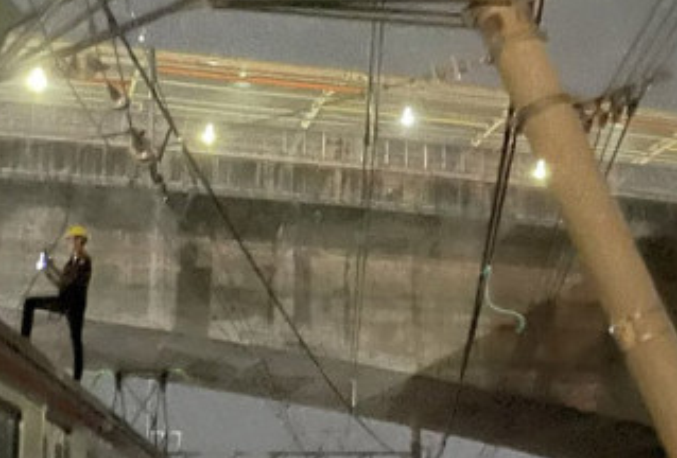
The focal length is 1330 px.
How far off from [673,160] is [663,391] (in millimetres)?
18276

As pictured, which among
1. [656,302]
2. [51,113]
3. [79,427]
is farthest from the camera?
[51,113]

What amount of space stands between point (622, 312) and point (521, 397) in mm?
16648

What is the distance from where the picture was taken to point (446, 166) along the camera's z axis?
67.9 ft

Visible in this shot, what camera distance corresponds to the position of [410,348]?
21996 mm

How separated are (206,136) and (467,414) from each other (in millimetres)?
9753

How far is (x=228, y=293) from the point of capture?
2146cm

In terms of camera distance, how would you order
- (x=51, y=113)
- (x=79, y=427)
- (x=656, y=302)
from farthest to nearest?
(x=51, y=113) > (x=79, y=427) > (x=656, y=302)

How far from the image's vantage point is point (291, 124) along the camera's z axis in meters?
21.2

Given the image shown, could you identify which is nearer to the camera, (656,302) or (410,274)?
(656,302)

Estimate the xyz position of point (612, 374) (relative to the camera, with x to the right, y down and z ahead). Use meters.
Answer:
(4.58, 2.45, 22.46)

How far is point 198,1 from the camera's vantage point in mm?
7757

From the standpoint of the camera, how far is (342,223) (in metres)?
21.5

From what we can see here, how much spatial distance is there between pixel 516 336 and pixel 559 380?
3.39ft

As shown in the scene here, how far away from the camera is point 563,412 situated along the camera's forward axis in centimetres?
2373

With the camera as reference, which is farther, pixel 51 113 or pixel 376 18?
pixel 51 113

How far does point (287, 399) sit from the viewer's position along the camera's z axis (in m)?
29.1

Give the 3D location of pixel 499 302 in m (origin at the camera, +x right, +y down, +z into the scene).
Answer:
(2.66, 1.22, 22.11)

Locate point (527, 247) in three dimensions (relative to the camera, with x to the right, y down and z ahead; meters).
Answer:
(3.08, 0.30, 21.92)

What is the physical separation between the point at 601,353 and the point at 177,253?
7.24 metres

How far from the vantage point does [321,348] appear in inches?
852

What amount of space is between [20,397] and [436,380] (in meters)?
15.2
